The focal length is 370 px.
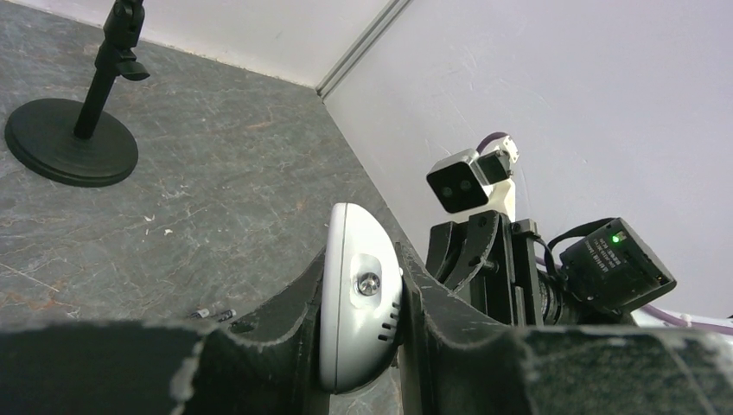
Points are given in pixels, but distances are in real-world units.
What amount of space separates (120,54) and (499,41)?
0.679 metres

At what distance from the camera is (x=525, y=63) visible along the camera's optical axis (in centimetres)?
73.6

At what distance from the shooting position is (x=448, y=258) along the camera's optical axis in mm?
260

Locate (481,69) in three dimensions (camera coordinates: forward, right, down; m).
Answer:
(0.781, 0.231, -0.291)

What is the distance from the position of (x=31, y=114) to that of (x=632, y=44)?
865 millimetres

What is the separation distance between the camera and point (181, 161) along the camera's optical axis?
0.502 metres

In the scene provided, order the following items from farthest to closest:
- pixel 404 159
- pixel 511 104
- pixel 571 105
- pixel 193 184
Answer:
pixel 404 159 → pixel 511 104 → pixel 571 105 → pixel 193 184

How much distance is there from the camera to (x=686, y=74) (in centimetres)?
60.7

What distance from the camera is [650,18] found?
62.5cm

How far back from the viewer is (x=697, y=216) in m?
0.614

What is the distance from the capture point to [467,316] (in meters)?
0.081

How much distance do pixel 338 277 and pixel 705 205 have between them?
0.764 meters

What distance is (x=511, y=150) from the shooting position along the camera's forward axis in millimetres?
298

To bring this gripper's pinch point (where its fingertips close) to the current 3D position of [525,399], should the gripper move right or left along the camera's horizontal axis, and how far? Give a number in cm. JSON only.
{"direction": "right", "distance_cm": 1.7}

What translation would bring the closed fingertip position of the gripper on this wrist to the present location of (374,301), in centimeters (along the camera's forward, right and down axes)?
(-6.3, 0.3, 0.2)

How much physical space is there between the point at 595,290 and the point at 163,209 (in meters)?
0.450

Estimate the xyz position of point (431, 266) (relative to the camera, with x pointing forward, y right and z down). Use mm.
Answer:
(260, 42, 41)

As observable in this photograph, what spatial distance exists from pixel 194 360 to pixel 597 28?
2.737 ft

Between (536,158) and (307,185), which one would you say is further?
(536,158)

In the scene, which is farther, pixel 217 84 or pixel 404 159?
pixel 404 159

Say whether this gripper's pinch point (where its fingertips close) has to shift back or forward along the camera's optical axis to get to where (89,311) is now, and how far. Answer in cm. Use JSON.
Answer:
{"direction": "forward", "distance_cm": 18.0}

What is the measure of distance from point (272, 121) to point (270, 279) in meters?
0.350

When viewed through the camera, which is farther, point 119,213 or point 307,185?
point 307,185

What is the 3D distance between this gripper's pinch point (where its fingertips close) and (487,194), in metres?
0.169

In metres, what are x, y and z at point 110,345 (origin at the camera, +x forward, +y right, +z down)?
(0.033, -0.023, 0.012)

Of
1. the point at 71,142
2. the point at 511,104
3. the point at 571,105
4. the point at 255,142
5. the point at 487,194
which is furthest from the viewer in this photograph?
the point at 511,104

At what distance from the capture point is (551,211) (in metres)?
0.730
